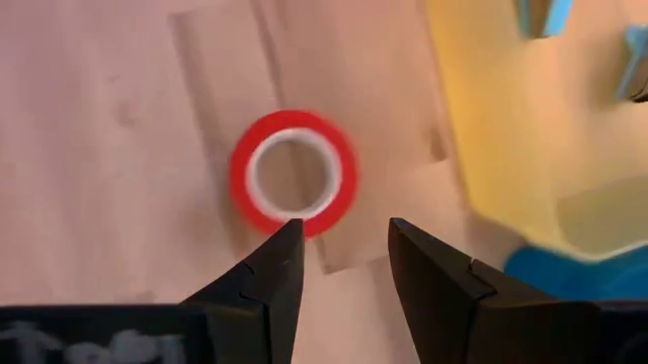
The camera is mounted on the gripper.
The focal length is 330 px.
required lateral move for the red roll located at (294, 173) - Left.
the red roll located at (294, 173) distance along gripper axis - 2.9 inches.
